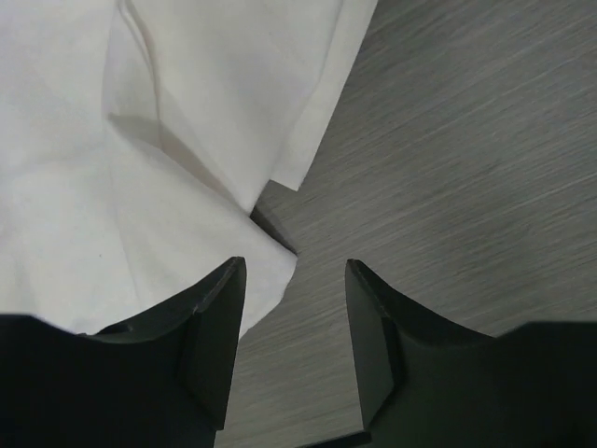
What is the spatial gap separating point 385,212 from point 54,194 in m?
0.23

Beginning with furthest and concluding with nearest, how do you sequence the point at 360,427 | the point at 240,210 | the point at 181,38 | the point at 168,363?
the point at 360,427, the point at 240,210, the point at 181,38, the point at 168,363

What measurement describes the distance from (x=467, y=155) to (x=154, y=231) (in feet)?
0.70

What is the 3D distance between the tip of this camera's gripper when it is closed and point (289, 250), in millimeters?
108

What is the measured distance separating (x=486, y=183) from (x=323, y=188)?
0.331 feet

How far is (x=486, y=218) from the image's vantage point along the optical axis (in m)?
0.23

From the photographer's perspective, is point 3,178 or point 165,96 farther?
point 3,178

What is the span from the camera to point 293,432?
1.122 feet

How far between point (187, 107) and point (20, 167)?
0.13 meters

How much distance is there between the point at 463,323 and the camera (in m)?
0.27

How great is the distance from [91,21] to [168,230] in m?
0.13

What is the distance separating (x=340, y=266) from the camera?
0.26m

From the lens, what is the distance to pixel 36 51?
0.21 meters

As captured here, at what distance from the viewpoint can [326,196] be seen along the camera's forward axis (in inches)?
9.33

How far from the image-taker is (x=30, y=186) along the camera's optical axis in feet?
0.82

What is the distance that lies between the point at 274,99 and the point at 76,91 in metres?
0.12

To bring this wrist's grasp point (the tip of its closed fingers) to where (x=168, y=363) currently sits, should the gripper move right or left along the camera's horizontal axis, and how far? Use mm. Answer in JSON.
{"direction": "left", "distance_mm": 21}

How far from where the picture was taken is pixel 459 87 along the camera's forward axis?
0.20 meters

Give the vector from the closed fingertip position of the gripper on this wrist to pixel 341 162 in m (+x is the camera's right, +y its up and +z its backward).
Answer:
(0.029, 0.055, -0.077)

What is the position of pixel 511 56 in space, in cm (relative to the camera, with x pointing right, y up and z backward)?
(11.3, 8.9, -19.3)

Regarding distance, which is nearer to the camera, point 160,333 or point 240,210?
point 160,333

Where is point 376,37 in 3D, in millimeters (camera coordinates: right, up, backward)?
(41, 100, -195)

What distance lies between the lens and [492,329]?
272 mm

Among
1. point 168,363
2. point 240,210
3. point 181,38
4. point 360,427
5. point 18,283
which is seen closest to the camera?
point 168,363

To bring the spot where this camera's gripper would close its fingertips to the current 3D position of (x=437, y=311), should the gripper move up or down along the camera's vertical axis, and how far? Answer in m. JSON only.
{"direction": "down", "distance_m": 0.047}

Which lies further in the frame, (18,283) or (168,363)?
(18,283)

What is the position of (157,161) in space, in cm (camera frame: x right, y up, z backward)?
(-9.2, 4.0, -23.4)
